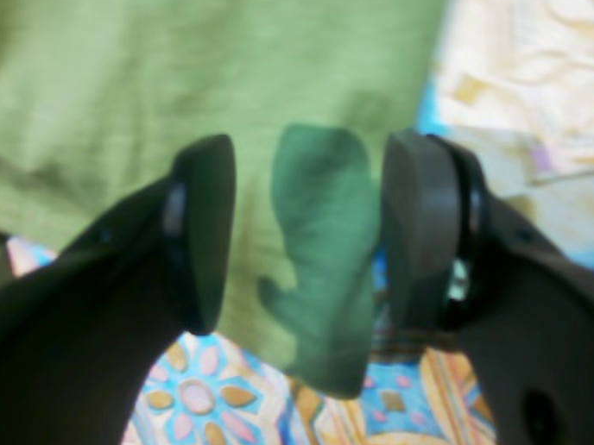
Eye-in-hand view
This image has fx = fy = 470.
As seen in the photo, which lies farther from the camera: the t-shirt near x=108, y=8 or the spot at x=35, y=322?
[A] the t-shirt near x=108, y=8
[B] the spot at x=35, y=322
[A] the t-shirt near x=108, y=8
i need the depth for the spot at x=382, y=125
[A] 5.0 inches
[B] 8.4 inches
[A] 5.0 inches
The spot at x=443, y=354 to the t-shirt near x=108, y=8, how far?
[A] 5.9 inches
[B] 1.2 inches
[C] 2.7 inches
[A] 5.9 inches
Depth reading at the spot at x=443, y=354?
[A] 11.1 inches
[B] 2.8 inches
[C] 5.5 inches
[C] 5.5 inches
